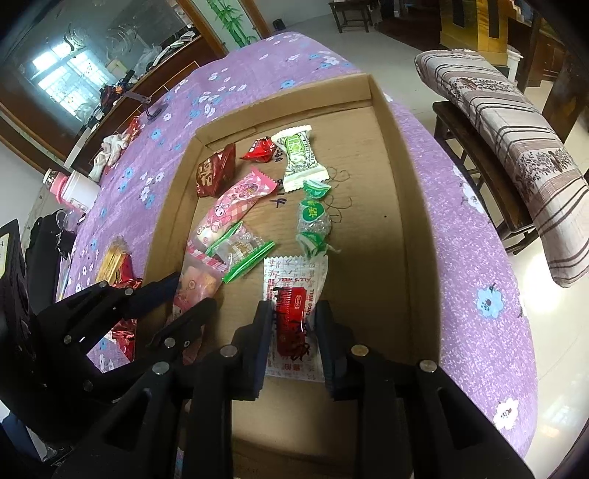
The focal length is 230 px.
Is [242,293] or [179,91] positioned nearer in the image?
[242,293]

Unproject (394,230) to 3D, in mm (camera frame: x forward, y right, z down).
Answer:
(133, 64, -11)

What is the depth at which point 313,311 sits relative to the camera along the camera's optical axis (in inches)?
4.50

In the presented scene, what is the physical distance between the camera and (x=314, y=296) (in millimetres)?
117

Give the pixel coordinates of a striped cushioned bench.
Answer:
(515, 147)

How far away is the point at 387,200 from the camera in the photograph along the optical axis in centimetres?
14.2

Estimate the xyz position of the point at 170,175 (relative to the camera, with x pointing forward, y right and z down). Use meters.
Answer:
(0.279, -0.175, -0.103)

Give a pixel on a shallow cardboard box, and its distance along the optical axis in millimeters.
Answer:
(416,265), 110 millimeters

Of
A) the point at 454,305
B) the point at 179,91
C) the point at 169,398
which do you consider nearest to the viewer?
the point at 169,398

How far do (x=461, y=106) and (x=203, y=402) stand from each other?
672mm

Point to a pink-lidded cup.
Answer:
[74,188]

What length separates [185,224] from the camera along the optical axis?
0.211 metres

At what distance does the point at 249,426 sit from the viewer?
0.120 meters

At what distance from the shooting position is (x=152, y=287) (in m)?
0.140

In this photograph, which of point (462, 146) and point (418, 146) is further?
point (462, 146)

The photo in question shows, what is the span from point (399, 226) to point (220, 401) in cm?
13.3

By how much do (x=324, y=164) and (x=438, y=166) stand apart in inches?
3.70

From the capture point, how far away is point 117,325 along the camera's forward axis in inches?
7.10

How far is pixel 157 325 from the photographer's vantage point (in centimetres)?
16.6

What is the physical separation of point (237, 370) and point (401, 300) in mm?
96
